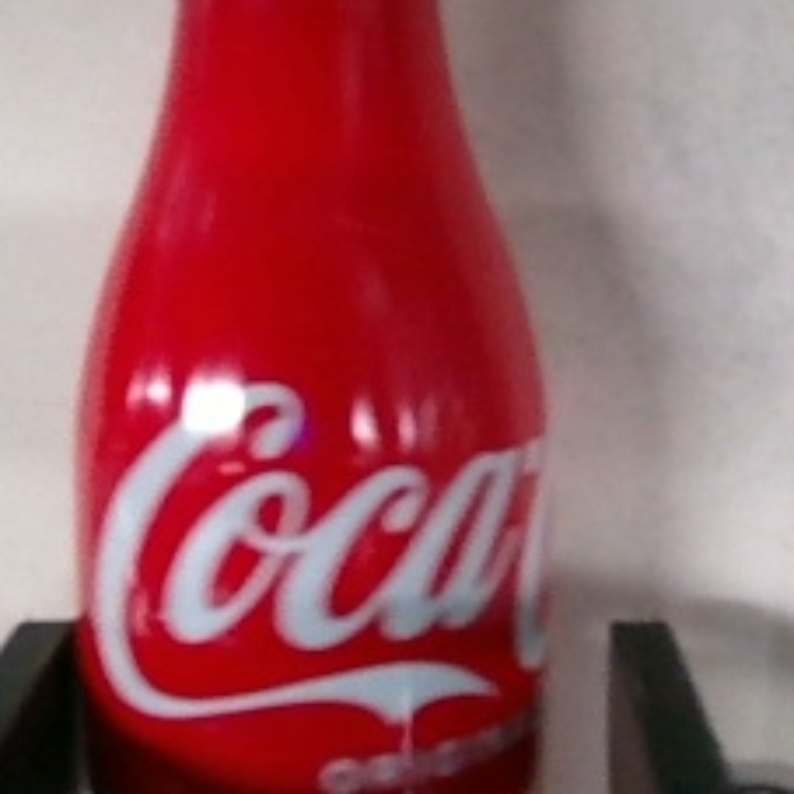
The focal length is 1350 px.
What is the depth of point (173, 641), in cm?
12.4
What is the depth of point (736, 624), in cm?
17.2
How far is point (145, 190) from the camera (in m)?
0.14
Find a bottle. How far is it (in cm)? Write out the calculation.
Location: (313, 383)
Opposite edges: (89, 365), (536, 365)
Size in the image = 536 - 89 = 447 px
Physical size ≈ 4.4 cm
Distance = focal length · physical size / size in the image = 1350 · 4.4 / 447 = 13.3 cm
